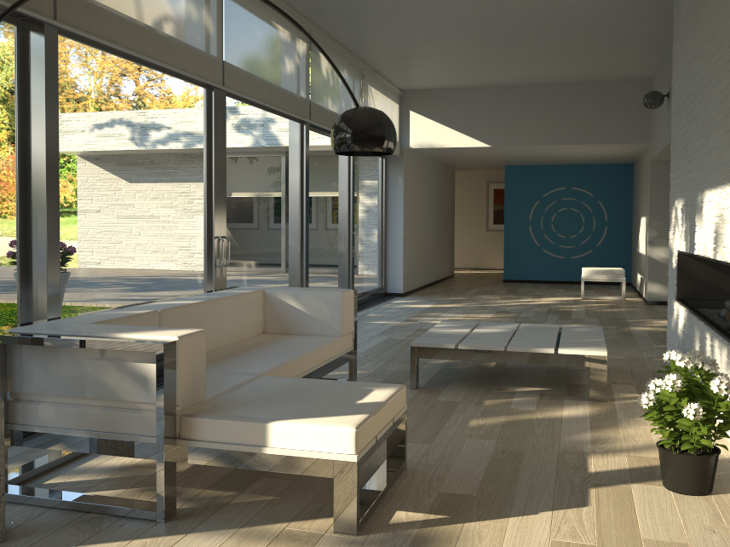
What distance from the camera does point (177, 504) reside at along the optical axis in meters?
2.90

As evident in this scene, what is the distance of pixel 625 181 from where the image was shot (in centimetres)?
1352

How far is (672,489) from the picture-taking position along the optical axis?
3.05 metres

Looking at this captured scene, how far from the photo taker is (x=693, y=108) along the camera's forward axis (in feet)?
16.8

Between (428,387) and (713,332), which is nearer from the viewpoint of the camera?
(713,332)

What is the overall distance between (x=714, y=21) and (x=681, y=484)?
2.77 m

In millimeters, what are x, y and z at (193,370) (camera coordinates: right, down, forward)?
(-653, 368, 2899)

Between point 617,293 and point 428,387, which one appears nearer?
point 428,387

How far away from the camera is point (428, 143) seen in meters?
11.0

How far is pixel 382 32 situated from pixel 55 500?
606 cm

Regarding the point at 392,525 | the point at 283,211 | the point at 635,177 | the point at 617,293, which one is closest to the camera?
the point at 392,525

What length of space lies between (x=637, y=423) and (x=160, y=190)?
324 centimetres

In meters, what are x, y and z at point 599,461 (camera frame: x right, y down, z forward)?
(1.06, 0.85, 3.45)

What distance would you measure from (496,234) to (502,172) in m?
1.49

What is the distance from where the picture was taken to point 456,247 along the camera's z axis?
720 inches

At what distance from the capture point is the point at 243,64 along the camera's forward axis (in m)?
5.93

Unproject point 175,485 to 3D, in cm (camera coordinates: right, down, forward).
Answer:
(-69, 77, 278)

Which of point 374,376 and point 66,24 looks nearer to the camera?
point 66,24

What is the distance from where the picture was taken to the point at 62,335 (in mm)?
2874

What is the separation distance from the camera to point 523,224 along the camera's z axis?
1407 centimetres

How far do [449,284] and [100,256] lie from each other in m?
9.90

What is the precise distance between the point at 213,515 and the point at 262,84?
4308 millimetres

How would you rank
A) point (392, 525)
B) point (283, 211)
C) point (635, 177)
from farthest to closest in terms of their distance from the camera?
point (635, 177)
point (283, 211)
point (392, 525)
